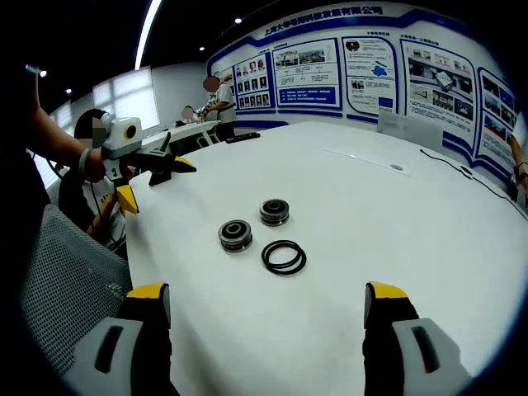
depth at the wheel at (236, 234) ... 20.2 centimetres
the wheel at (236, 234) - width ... 3.9 centimetres
